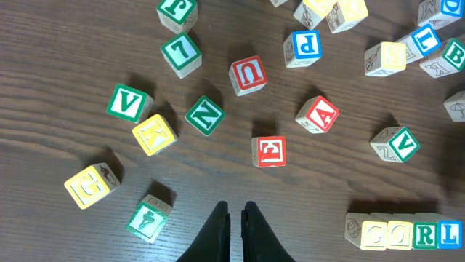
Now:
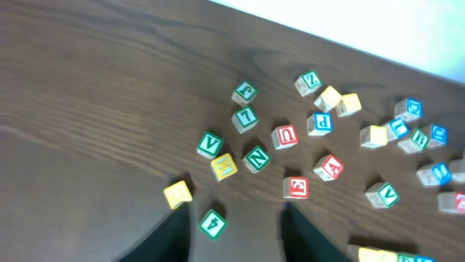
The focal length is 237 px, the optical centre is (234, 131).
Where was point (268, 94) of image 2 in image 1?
[220, 10]
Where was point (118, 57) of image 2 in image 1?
out of view
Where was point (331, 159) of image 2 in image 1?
[320, 102]
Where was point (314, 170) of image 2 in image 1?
[297, 120]
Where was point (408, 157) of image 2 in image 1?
[435, 84]
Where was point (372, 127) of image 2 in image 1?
[384, 45]
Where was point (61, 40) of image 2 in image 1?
out of view
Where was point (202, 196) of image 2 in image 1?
[134, 177]
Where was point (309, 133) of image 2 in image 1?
[287, 65]
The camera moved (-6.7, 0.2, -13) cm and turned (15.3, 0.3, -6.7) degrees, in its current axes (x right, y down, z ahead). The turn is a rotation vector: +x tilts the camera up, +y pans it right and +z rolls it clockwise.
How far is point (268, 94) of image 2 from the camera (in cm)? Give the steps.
Same point in image 1: (220, 10)
Lens distortion: small
Corrected for the turn = (220, 10) rotated by (-15.3, -0.3, 6.7) degrees = (230, 81)
Shift in x = 230 - 268 = -38 px
Pixels from centre = 230 - 234 = -4 px
Depth = (focal length · move right - pixels from centre · move ahead) / shift = (237 · (-6.7) - (-4) · (-13)) / (-38) = (-1587.9 - 52) / (-38) = -1639.9 / (-38) = 43.2 cm
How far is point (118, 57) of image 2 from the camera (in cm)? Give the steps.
Same point in image 1: out of view, so can't triangulate
Depth by eye ≈ 40.2 cm
